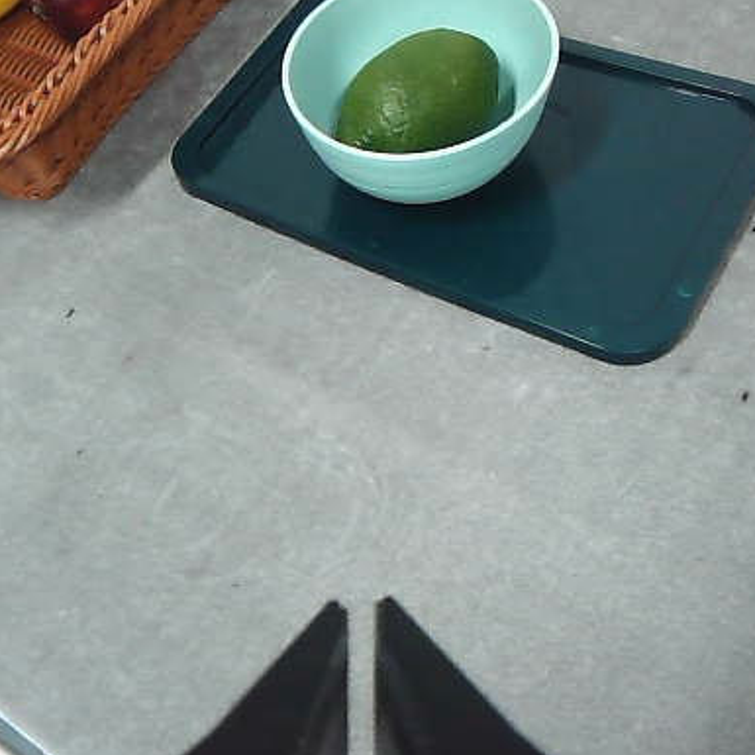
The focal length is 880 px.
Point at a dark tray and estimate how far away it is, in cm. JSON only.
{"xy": [591, 248], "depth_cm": 39.2}
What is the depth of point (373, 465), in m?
0.360
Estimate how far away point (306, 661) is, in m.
0.102
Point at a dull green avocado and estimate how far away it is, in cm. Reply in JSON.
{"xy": [426, 95], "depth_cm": 38.3}
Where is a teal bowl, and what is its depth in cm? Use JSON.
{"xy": [373, 12], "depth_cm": 42.3}
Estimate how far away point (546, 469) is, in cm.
34.8
